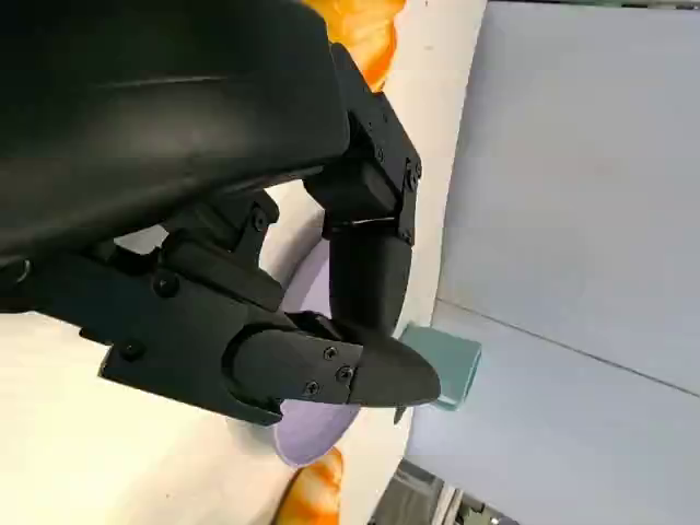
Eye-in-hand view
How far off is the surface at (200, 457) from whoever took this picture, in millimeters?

254 mm

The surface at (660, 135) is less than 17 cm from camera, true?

no

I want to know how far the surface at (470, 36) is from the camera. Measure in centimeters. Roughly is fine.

46 cm

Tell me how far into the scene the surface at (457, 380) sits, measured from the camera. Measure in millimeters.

497 mm

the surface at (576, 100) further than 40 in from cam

no

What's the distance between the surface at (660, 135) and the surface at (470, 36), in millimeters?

217 mm

